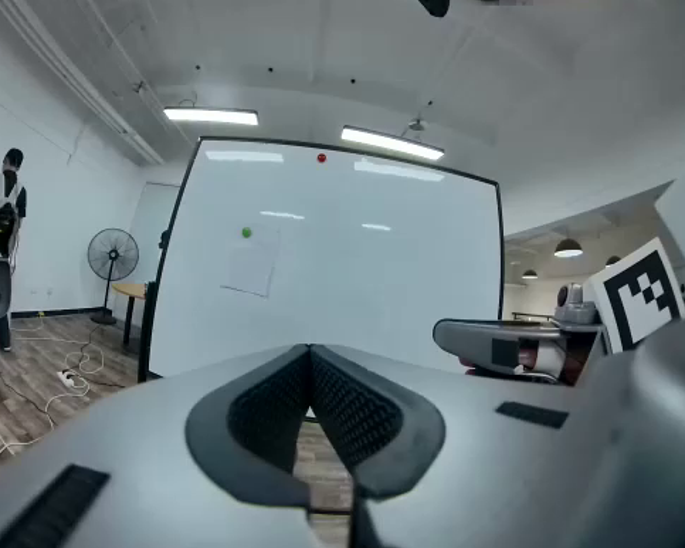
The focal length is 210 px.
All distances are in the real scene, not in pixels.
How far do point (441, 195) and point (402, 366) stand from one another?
74.9cm

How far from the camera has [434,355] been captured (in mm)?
643

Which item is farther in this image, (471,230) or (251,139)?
(471,230)

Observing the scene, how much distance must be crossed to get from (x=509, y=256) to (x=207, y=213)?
4797 mm

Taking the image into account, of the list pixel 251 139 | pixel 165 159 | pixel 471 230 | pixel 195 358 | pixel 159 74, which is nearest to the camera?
pixel 195 358

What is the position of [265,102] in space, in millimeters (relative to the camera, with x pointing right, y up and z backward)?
(-1129, 2599, -2492)

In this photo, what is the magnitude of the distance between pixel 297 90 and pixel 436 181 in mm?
2958

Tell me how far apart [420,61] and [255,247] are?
3.03m

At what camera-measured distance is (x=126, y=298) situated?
2266 millimetres

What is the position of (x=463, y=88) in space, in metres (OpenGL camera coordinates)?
(1.749, 2.418, -2.101)

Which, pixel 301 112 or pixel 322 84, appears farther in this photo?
pixel 301 112

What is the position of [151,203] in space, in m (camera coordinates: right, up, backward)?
(-3.218, 1.085, -2.639)

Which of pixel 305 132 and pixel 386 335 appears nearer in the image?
pixel 386 335

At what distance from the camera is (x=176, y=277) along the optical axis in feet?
1.84

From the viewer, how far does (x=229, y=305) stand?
1.902 ft

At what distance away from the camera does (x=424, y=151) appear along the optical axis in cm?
239.1

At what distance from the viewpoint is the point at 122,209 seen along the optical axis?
2.40 m

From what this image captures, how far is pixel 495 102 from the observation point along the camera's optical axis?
7.231ft

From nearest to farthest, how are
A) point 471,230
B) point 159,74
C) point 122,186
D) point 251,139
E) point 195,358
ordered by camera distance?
point 195,358 → point 251,139 → point 471,230 → point 159,74 → point 122,186

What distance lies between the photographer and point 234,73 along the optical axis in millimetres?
1917

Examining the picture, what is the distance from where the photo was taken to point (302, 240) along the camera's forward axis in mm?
619

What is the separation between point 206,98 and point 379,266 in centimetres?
387.6

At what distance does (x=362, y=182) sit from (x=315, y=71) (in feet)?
8.91
